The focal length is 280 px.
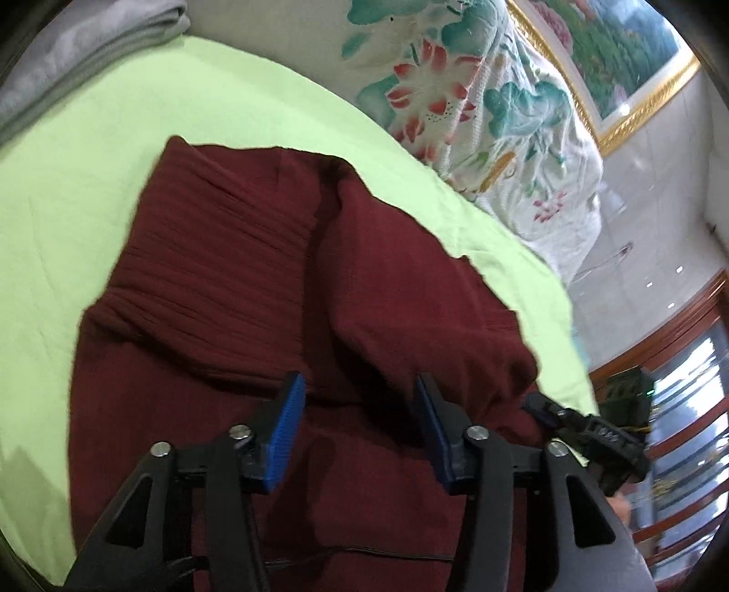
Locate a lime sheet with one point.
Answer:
(91, 182)

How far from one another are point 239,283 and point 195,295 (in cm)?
2.7

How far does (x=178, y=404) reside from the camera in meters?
0.103

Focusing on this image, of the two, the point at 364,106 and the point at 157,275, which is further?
the point at 364,106

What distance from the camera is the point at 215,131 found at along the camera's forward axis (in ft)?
0.642

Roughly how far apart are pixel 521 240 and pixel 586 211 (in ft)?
1.033

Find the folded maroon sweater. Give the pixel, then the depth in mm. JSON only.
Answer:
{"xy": [274, 296], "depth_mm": 152}

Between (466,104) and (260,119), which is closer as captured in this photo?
(260,119)

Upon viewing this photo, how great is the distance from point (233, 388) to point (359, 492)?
0.088m

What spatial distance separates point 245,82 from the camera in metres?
0.239

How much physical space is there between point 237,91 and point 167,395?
1.030ft

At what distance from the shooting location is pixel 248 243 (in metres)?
0.156

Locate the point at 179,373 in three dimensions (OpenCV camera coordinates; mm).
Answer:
(-85, 32, 110)

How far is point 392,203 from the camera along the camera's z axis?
0.331m

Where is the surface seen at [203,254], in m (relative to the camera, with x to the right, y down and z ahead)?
(-0.084, -0.028, 0.132)

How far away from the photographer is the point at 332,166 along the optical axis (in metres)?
0.238

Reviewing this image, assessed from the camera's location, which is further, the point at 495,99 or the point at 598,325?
the point at 598,325

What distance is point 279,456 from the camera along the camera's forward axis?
2.95 inches

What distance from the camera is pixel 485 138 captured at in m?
0.429
